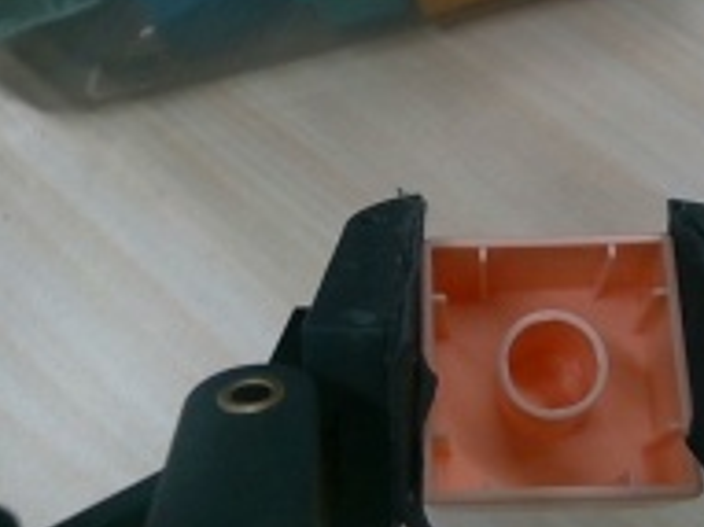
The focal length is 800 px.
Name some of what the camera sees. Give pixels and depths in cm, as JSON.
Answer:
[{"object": "orange brick", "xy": [551, 374], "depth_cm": 9.2}]

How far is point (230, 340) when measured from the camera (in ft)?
0.560

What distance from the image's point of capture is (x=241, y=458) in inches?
2.54

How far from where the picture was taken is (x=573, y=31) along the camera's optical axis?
176 mm

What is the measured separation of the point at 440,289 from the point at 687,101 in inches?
3.86

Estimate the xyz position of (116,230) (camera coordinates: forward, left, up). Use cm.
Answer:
(18.5, 5.1, 0.8)

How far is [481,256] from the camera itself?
9.4 centimetres

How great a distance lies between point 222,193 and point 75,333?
4.2 cm

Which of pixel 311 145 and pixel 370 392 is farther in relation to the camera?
pixel 311 145

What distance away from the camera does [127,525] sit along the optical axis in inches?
2.76

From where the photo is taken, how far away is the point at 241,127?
18.7cm

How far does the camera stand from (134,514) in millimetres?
71

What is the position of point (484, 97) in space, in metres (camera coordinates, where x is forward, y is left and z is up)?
(0.176, -0.030, 0.037)

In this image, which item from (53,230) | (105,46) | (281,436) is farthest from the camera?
(53,230)

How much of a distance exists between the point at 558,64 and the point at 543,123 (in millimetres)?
15

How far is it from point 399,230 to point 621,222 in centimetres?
8.4

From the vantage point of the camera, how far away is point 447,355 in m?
0.096

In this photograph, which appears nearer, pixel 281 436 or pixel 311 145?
pixel 281 436
